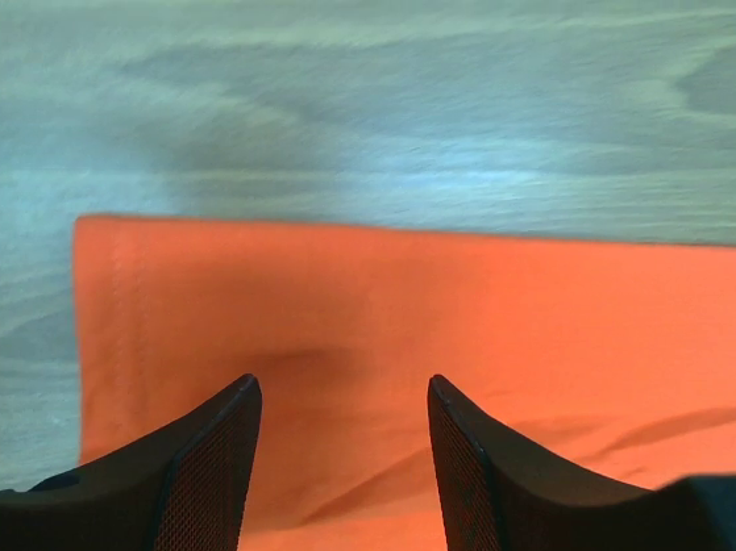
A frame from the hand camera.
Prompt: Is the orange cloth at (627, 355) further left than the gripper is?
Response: no

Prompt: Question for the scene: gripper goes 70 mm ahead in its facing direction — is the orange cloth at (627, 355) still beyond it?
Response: no

